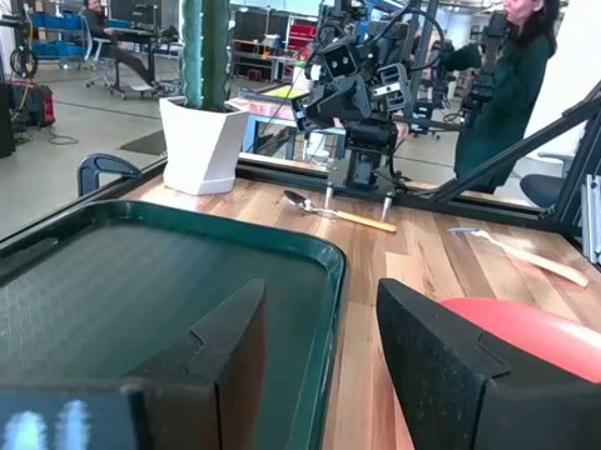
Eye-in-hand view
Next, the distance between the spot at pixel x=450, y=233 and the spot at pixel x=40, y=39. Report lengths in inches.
218.8 inches
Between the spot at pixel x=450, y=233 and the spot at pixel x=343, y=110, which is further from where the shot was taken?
the spot at pixel x=450, y=233
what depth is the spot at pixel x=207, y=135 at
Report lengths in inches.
24.8 inches
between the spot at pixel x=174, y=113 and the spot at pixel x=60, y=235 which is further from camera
the spot at pixel x=174, y=113
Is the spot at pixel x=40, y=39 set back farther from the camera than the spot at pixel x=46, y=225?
yes
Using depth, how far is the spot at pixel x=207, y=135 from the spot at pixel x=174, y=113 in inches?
2.4 inches
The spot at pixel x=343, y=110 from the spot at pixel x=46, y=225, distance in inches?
15.6 inches
